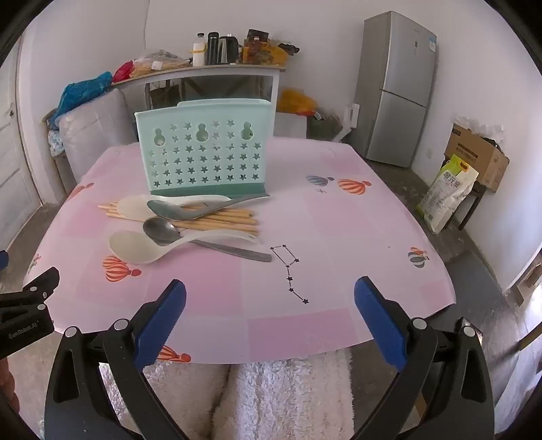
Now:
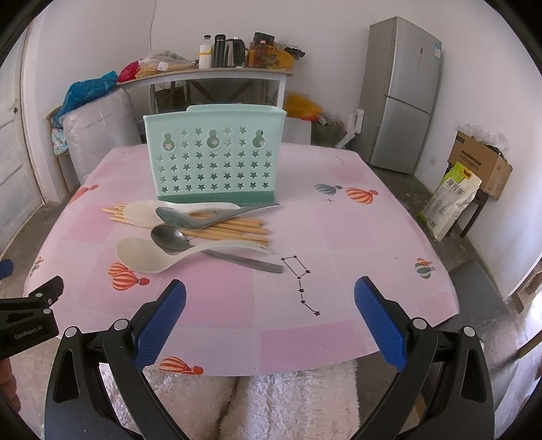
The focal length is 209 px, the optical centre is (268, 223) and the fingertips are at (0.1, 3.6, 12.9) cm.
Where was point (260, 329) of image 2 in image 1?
[249, 318]
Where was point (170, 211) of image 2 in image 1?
[161, 204]
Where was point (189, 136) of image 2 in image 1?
[179, 131]
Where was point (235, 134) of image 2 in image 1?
[224, 127]
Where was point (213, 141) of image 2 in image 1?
[202, 135]
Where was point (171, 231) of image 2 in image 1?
[162, 224]
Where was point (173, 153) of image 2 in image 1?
[164, 147]
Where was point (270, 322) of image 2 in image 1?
[258, 310]
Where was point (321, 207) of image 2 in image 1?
[312, 198]
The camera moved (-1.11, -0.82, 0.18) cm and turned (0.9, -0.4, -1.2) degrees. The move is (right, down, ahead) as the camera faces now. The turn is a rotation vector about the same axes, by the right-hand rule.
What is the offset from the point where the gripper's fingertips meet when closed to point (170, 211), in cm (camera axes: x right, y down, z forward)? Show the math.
In image 1: (161, 204)
Lens distortion: too large to triangulate
Depth by eye: about 24.0 cm
Right of the camera: about -12.2 cm
Down from the camera: about -1.5 cm
Offset = (right, down, depth) - fingertips = (-12.2, -1.5, 24.0) - (0.1, 3.6, 12.9) = (-12.3, -5.1, 11.1) cm
Between the fingers? no
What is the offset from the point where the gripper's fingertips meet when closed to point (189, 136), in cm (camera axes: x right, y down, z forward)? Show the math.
In image 1: (179, 131)
Lens distortion: too large to triangulate
Depth by eye: about 22.8 cm
Right of the camera: about -9.7 cm
Down from the camera: about -10.7 cm
Offset = (right, down, depth) - fingertips = (-9.7, -10.7, 22.8) - (0.1, 3.6, 12.9) = (-9.8, -14.3, 9.9) cm
Between the fingers? no
